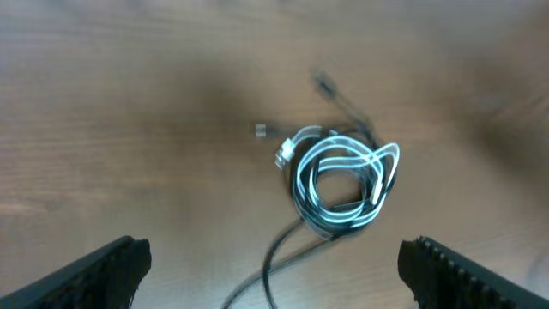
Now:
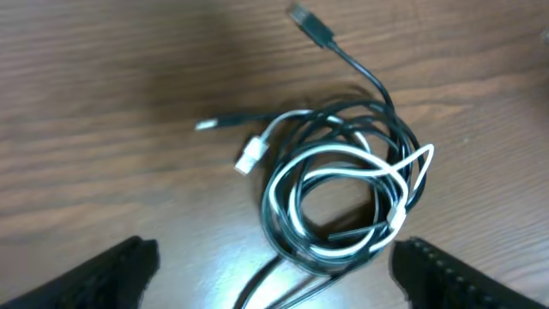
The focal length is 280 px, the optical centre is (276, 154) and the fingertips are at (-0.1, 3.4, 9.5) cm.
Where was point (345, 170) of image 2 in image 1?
[343, 159]
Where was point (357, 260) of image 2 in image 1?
[352, 224]
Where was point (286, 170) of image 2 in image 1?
[307, 158]
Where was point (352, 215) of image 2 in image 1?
[347, 200]
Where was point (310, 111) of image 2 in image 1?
[319, 126]
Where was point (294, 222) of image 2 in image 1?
[312, 193]
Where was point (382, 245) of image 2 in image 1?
[368, 217]
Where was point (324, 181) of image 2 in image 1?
[330, 173]
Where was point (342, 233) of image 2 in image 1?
[342, 205]
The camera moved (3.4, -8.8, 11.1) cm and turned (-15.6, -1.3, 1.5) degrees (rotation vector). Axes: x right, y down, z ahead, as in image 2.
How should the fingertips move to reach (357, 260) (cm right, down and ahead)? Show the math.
Same point in image 1: (352, 224)
Lens distortion: small
Without the rotation = (352, 224) rotated by (15.6, 1.3, -1.5) degrees = (357, 145)
Shift in y = 145 - 260 = -115 px
Pixels from centre = 145 - 154 = -9 px
Depth = (focal length × move down - pixels from centre × move ahead) / shift = (280 × (-8.8) - (-9) × 11.1) / (-115) = (-2464 - (-99.9)) / (-115) = -2364.1 / (-115) = 20.6 cm
Right of the camera = (x - centre x) × depth / focal length = (357 - 276) × 20.6 / 280 = 6.0 cm
Down from the camera = (y - centre y) × depth / focal length = (260 - 154) × 20.6 / 280 = 7.8 cm
Offset = (right, down, depth) - fingertips = (6.0, 7.8, 20.6) - (-0.1, 3.4, 9.5) = (6.1, 4.4, 11.1) cm
If I closed now, would that point be between the fingertips? no
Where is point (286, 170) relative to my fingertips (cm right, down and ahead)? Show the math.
Same point in image 1: (307, 158)
Lens distortion: small
Without the rotation = (307, 158) rotated by (15.6, 1.3, -1.5) degrees = (314, 79)
Shift in y = 79 - 170 = -91 px
Pixels from centre = 79 - 154 = -75 px
Depth = (focal length × move down - pixels from centre × move ahead) / shift = (280 × (-8.8) - (-75) × 11.1) / (-91) = (-2464 - (-832.5)) / (-91) = -1631.5 / (-91) = 17.9 cm
Right of the camera = (x - centre x) × depth / focal length = (286 - 276) × 17.9 / 280 = 0.6 cm
Down from the camera = (y - centre y) × depth / focal length = (170 - 154) × 17.9 / 280 = 1.0 cm
Offset = (right, down, depth) - fingertips = (0.6, 1.0, 17.9) - (-0.1, 3.4, 9.5) = (0.7, -2.4, 8.4) cm
If I closed now, would that point be between the fingertips? no
